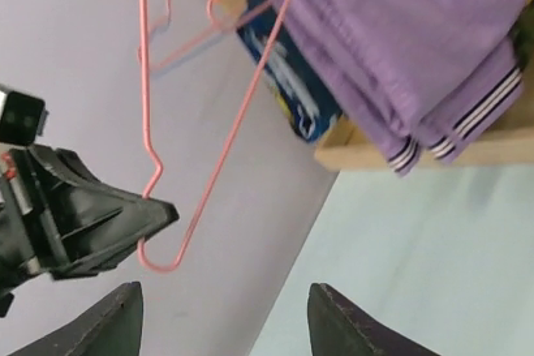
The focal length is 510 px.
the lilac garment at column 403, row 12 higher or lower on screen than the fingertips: higher
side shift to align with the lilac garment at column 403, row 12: 171 millimeters to the right
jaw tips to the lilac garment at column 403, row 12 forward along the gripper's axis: 399 millimeters
